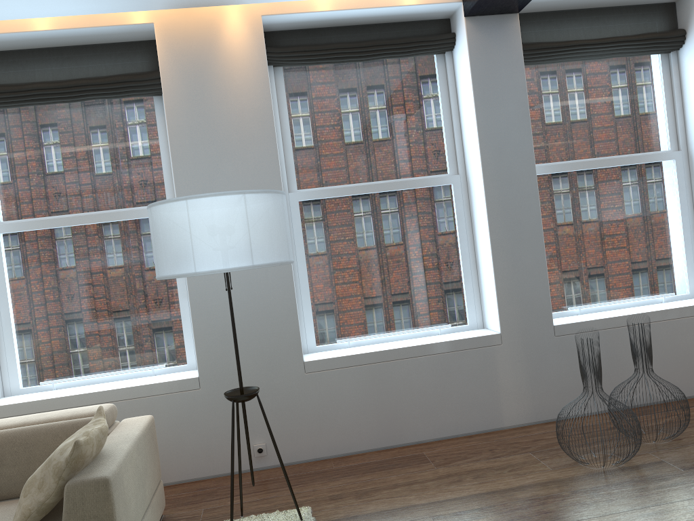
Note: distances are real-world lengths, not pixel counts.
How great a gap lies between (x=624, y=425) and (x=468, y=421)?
1.01 m

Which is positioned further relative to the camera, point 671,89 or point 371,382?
point 671,89

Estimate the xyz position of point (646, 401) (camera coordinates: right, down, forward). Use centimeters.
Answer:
(198, 93, 396)

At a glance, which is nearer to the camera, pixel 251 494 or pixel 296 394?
pixel 251 494

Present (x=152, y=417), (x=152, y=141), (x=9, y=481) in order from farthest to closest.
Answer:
(x=152, y=141) > (x=152, y=417) > (x=9, y=481)

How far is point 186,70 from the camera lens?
3930 mm

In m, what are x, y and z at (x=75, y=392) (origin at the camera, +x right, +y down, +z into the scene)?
(-1.78, 0.86, 3.93)

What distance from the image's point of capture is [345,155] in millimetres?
4449

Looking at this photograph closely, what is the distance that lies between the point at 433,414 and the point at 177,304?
6.40ft

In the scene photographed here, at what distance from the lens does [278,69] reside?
4.37 meters

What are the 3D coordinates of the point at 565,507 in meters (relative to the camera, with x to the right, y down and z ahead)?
(1.08, 1.22, 2.98)

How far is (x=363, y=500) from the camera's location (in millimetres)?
3341

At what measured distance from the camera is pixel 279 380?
403 cm

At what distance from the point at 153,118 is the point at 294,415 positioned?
2300mm

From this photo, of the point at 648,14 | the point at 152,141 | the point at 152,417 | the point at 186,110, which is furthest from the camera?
the point at 648,14

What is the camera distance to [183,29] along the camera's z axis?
12.9 feet

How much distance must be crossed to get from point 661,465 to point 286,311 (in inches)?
94.3

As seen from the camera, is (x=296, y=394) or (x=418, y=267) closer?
(x=296, y=394)

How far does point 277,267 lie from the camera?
4.02 m

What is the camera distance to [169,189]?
14.0 ft

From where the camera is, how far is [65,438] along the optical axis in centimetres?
303

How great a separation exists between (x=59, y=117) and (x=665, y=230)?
15.2 ft

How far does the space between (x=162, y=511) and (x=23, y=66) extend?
304 centimetres
